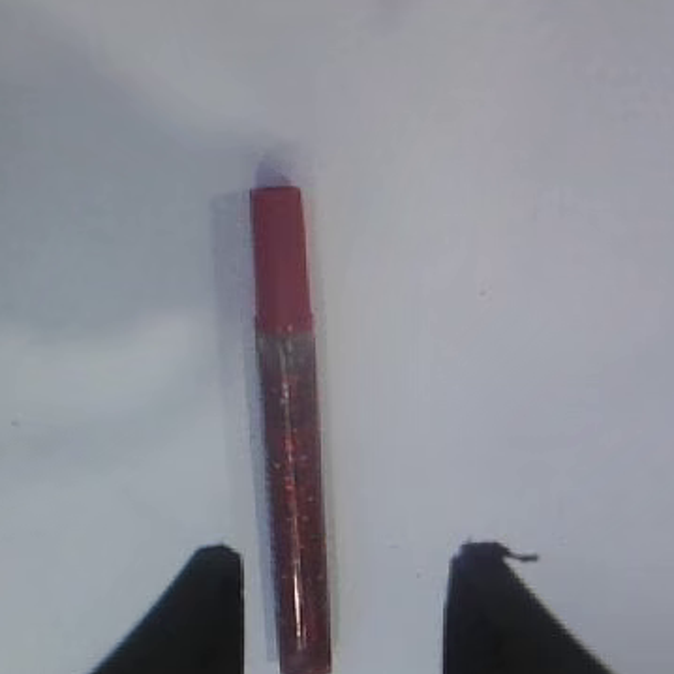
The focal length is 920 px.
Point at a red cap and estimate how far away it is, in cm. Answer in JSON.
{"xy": [278, 224], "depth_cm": 21.1}
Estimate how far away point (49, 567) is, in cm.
23.9
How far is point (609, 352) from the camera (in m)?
0.237
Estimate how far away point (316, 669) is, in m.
0.247
